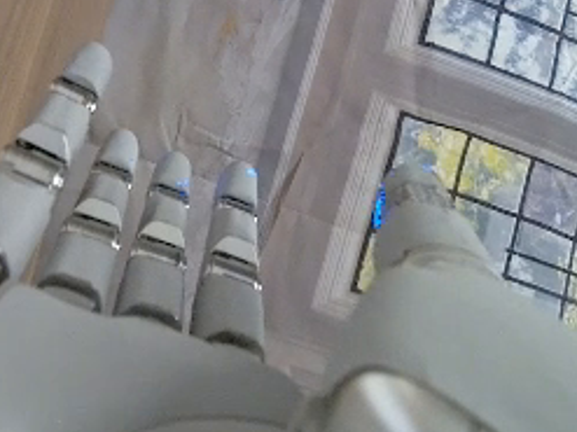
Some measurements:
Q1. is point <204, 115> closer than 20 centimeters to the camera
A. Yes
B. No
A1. B.

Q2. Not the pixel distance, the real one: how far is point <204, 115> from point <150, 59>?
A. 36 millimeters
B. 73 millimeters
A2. B.

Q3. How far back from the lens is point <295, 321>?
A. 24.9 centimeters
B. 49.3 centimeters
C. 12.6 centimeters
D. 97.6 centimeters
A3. B.

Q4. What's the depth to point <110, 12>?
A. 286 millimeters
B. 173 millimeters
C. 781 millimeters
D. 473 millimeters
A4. D.

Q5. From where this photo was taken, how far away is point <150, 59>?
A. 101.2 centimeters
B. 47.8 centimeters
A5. B.

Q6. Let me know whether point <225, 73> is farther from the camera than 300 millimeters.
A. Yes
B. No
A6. A.

